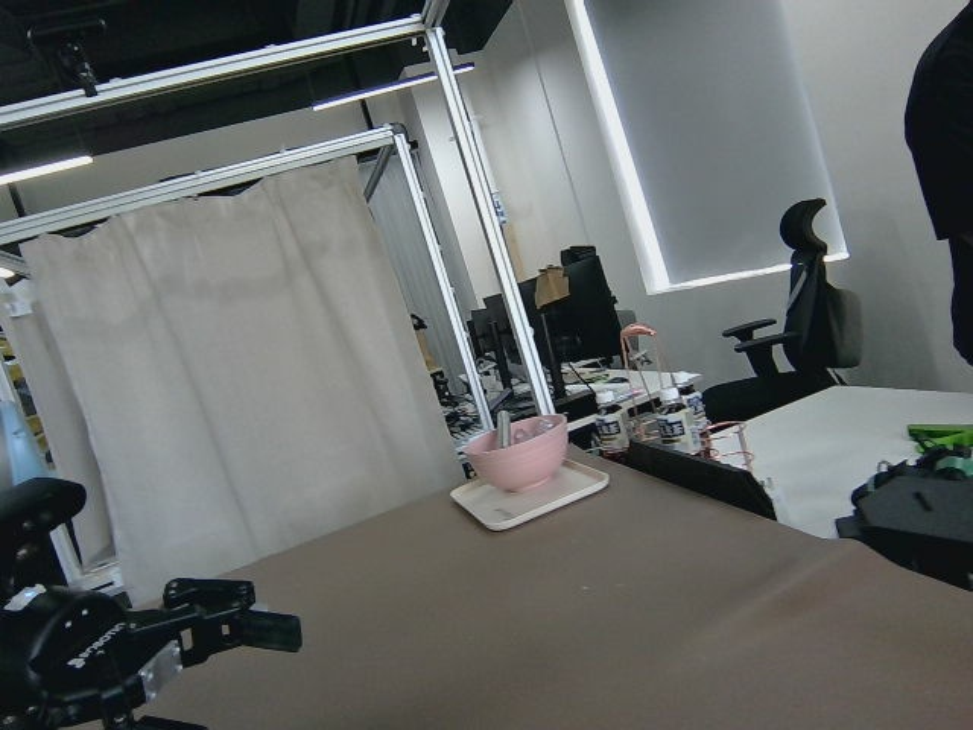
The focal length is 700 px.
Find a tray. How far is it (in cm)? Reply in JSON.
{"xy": [502, 510], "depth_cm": 118.2}
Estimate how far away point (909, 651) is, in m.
0.535
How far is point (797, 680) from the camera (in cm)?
54.5
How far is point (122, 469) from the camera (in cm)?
182.5
